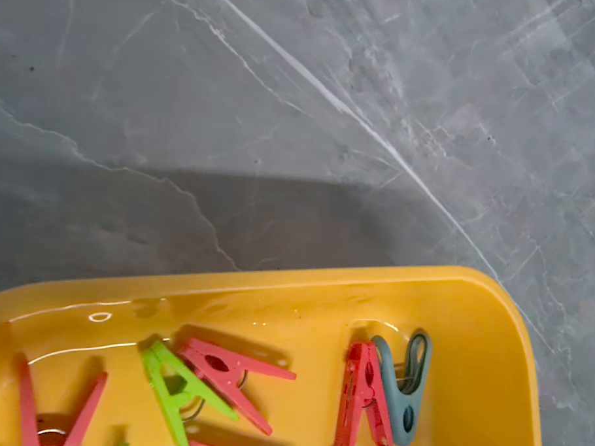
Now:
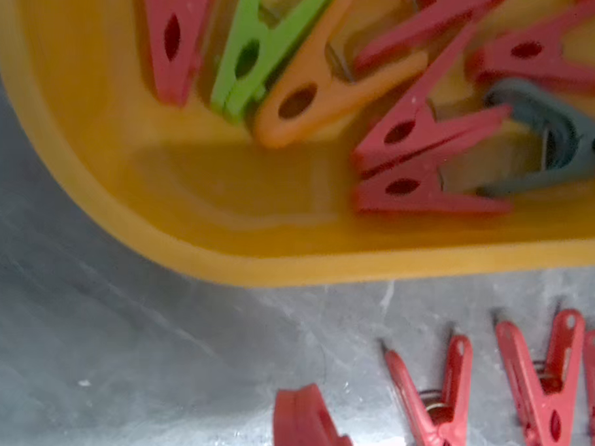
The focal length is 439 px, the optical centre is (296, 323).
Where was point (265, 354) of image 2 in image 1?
out of view
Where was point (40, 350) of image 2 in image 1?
out of view
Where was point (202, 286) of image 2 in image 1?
out of view
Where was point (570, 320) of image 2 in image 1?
out of view
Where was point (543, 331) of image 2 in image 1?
out of view
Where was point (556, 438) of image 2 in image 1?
out of view
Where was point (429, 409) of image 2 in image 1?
out of view
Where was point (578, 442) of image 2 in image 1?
out of view
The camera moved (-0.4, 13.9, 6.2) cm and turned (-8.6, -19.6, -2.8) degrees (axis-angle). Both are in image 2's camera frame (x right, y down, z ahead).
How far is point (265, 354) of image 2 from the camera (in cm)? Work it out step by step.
In image 1: out of view, so can't triangulate
Depth by eye ≈ 16.0 cm
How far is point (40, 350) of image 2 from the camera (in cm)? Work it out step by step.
In image 1: out of view, so can't triangulate
Depth by eye ≈ 15.0 cm
